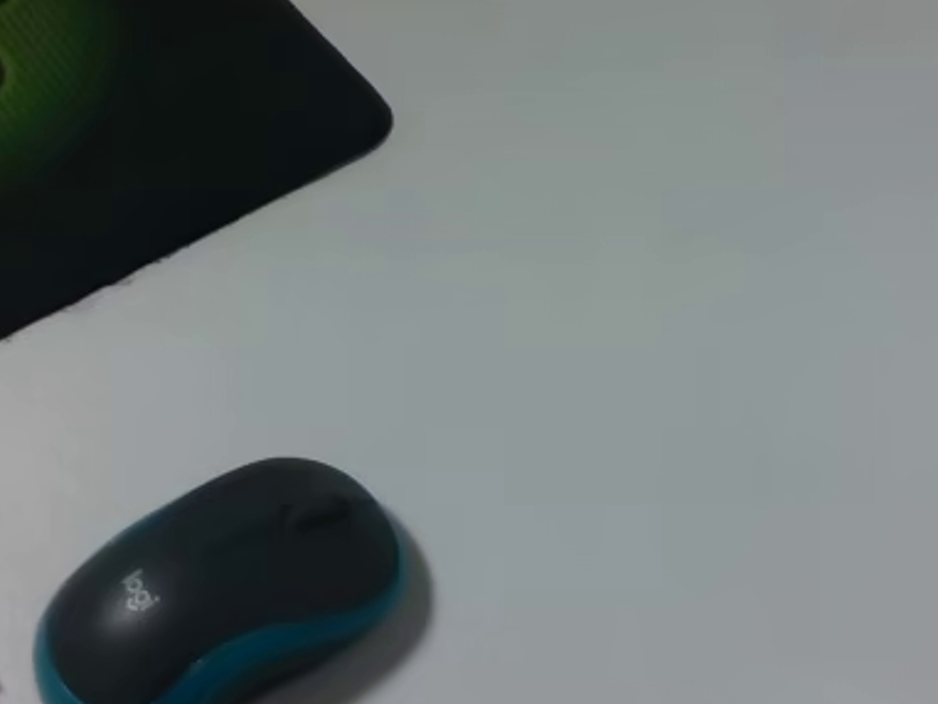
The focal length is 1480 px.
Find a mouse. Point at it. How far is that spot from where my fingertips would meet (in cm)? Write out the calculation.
Where the fingertips would meet: pixel (558, 698), depth ≈ 12.0 cm
Mouse: pixel (267, 567), depth ≈ 37.8 cm
Forward = object depth - fingertip depth = 37.8 - 12.0 = 25.8 cm
Right of the fingertips ≈ -6.4 cm
Down from the fingertips ≈ 3.3 cm
Straight-line distance = sqrt(forward^2 + right^2 + down^2) = sqrt(25.8^2 + (-6.4)^2 + 3.3^2) = 26.8 cm
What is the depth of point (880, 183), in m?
0.487
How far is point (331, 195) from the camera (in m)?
0.502
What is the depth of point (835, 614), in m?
0.395
